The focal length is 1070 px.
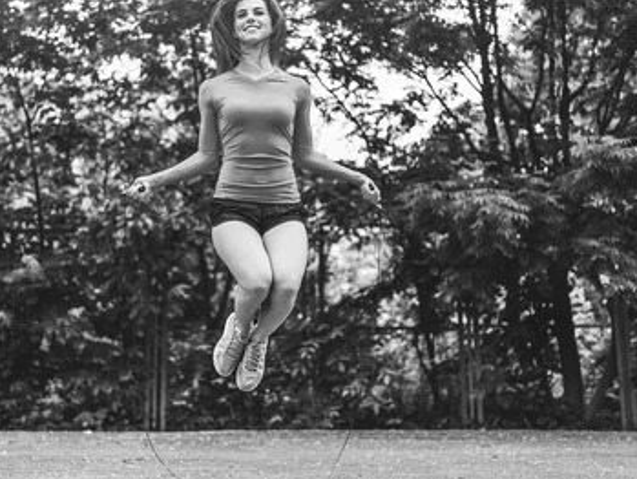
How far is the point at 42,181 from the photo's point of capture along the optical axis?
42.9ft

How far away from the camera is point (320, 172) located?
524cm

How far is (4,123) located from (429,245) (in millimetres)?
5846

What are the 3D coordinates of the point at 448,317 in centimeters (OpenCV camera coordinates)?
(148, 89, 1247)

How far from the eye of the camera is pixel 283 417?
12303 millimetres

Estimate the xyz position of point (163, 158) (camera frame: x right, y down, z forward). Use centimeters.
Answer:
(-187, -98, 1282)

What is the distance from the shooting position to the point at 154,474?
714 cm

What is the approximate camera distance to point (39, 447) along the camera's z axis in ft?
29.6

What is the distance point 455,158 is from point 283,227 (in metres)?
7.95

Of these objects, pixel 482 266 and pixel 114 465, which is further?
pixel 482 266

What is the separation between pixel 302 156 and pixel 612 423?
27.1 ft

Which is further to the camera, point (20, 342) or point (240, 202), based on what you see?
point (20, 342)

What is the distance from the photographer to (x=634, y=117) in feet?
41.7

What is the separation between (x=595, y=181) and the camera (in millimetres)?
11190

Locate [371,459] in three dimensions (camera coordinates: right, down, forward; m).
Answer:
(0.40, 1.66, 8.20)

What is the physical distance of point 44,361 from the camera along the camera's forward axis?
12174mm

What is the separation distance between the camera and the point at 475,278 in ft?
37.4

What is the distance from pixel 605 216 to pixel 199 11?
191 inches

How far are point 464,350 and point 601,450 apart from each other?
11.4 ft

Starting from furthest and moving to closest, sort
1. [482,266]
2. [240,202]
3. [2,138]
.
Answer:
[2,138], [482,266], [240,202]

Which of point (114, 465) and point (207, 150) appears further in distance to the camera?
point (114, 465)

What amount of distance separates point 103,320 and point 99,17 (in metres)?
3.51

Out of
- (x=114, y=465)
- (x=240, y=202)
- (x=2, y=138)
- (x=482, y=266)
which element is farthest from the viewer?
(x=2, y=138)
